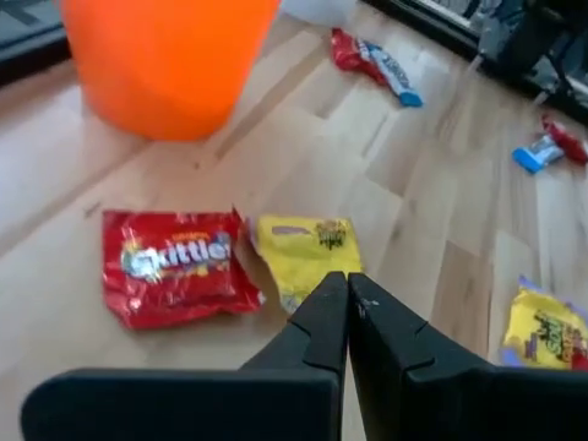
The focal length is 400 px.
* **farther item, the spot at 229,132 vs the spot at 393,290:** the spot at 229,132
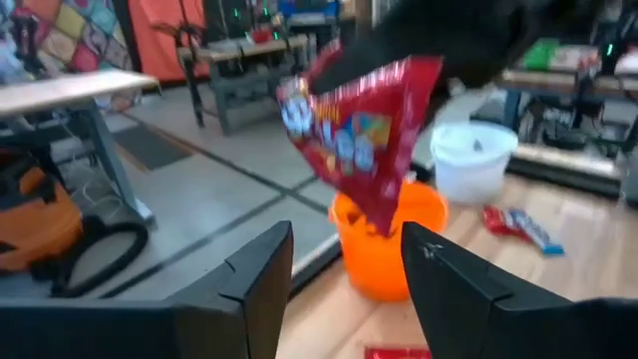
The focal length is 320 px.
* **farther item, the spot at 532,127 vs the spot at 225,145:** the spot at 225,145
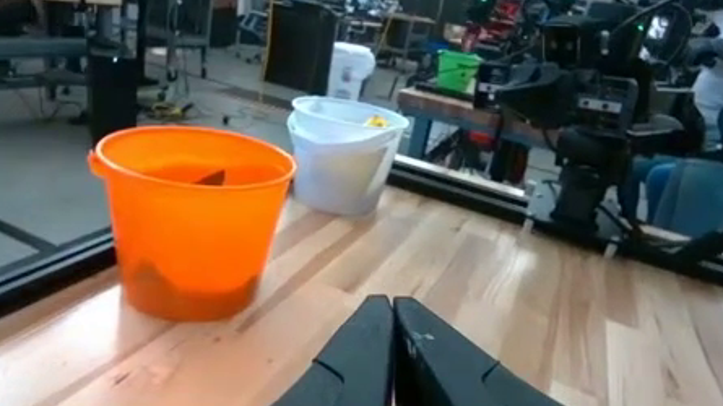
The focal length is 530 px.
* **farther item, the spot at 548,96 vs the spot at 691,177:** the spot at 691,177
